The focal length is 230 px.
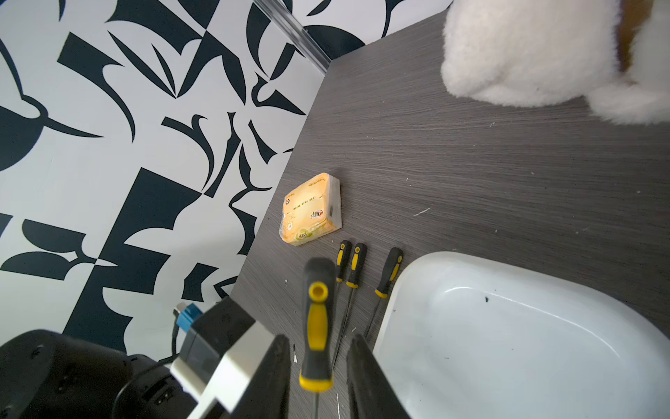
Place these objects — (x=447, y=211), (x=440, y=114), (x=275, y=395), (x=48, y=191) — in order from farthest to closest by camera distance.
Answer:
(x=48, y=191) > (x=440, y=114) > (x=447, y=211) > (x=275, y=395)

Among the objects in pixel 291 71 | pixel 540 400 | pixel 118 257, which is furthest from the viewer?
pixel 291 71

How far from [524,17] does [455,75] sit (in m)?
0.06

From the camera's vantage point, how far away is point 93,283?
508mm

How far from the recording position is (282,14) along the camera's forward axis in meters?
0.60

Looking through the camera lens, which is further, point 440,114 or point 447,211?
point 440,114

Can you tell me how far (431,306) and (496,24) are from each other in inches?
9.63

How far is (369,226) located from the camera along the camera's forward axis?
368 mm

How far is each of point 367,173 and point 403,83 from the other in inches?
6.53

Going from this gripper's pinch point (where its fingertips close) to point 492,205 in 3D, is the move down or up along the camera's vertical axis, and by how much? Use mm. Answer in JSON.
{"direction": "up", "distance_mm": 56}

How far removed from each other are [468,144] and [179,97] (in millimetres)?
586

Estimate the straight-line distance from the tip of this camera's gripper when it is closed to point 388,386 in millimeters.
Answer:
35

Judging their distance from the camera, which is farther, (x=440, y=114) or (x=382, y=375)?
(x=440, y=114)

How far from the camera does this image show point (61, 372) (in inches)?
5.36

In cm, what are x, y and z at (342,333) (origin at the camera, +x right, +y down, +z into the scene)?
(2.8, 16.5, 33.9)

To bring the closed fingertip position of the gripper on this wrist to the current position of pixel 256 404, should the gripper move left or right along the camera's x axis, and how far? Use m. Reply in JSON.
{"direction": "left", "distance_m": 0.018}

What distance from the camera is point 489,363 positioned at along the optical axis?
208mm

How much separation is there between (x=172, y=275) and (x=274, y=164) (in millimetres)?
382

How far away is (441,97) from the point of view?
0.35 meters

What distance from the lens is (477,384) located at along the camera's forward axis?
209mm

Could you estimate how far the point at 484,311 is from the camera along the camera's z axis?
0.22 meters

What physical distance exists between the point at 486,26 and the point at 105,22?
24.92 inches

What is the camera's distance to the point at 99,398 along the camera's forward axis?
149 millimetres

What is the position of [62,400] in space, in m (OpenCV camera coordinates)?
(-0.147, 0.100, 0.132)

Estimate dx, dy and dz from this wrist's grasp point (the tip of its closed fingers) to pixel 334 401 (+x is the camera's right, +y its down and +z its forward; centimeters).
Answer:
(1.5, 18.5, 21.7)

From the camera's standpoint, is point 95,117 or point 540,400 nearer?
point 540,400

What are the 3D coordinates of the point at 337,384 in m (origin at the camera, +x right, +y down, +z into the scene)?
(0.020, 0.219, 0.318)
